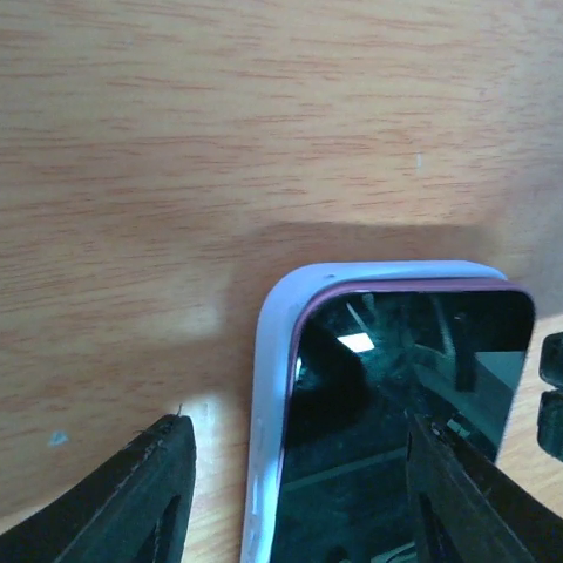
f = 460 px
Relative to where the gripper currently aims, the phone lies 1.4 centimeters to the right and 1.6 centimeters up.
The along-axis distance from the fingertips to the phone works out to 1.2 centimeters.
